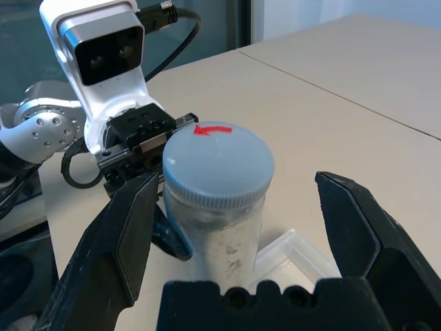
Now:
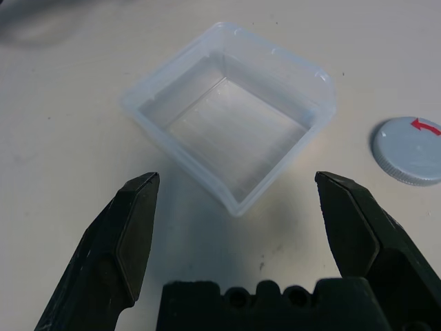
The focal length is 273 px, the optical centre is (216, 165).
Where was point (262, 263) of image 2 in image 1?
out of view
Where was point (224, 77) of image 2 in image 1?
[287, 257]
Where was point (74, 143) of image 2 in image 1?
hidden
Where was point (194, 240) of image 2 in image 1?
out of view
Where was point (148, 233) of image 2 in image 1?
on the gripper
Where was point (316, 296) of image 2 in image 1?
on the gripper
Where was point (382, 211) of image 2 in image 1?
on the gripper
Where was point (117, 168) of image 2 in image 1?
hidden
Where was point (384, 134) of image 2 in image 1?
out of view
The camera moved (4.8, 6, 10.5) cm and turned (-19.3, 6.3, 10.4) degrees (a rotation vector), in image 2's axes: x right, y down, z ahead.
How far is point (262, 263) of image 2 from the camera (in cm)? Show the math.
In image 1: out of view, so can't triangulate
Estimated depth ≈ 16.2 cm
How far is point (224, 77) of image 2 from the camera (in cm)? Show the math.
In image 1: (287, 257)
Lens distortion: small
Corrected for the turn = (287, 257) rotated by (19.3, -6.3, -10.4) degrees = (259, 151)
Shift in y = 151 − 77 = 74 px
Pixels from centre = 151 − 165 = -14 px
Depth = (focal length × move down − pixels from centre × move ahead) / shift = (273 × 6 − (-14) × 10.5) / 74 = (1638 − (-147)) / 74 = 1785 / 74 = 24.1 cm
